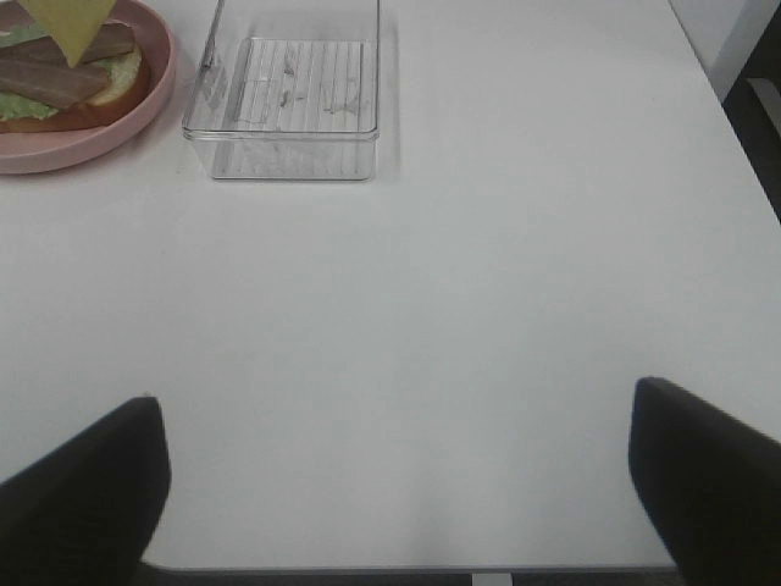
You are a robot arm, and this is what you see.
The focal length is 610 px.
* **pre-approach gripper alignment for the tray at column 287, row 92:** Left 3 inches / up 1 inch
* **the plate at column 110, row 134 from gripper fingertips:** 16 inches
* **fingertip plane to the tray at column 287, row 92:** 17 inches
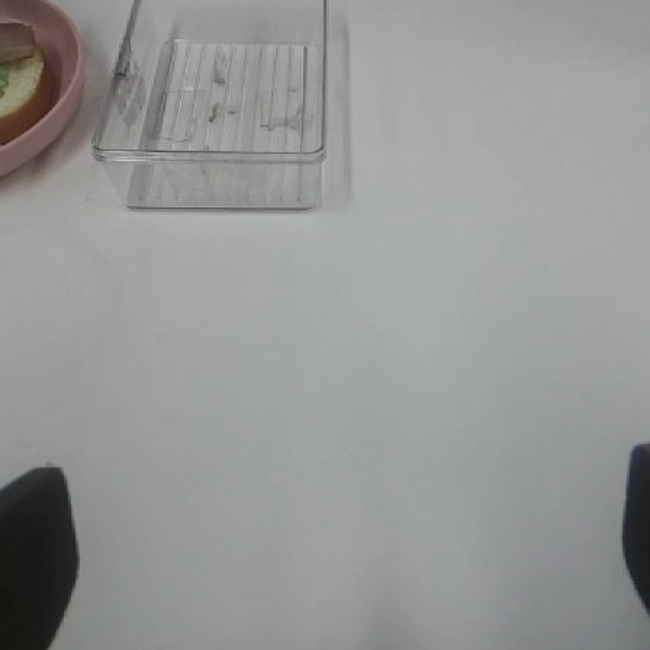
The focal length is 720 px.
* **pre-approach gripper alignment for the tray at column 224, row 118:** Left 3 inches / up 1 inch
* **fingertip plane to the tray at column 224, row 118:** 16 inches
